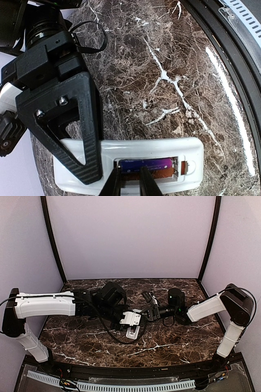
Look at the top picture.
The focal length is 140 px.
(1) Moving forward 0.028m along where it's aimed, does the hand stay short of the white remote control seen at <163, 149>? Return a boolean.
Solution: False
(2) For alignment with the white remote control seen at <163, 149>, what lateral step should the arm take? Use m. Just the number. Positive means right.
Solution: +0.026
